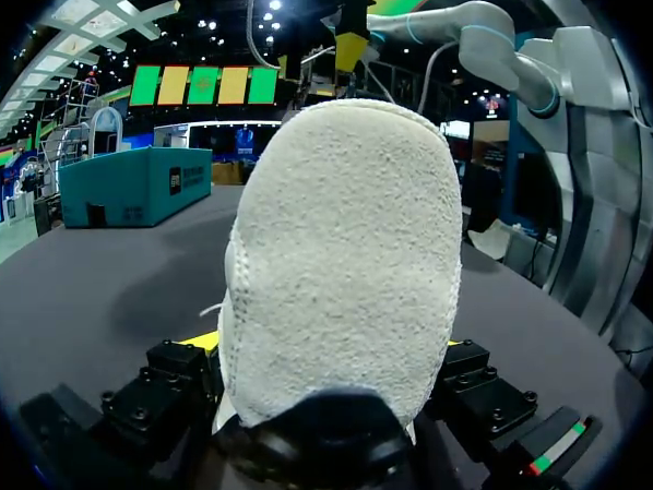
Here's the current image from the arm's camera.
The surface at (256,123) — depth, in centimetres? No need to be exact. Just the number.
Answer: 468
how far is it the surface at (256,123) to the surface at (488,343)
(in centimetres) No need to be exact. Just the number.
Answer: 567
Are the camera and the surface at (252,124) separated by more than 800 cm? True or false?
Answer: false
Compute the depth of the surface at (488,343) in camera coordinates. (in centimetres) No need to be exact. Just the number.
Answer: 14
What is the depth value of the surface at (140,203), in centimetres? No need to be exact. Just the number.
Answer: 30
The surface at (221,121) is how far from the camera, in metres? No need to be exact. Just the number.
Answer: 4.42
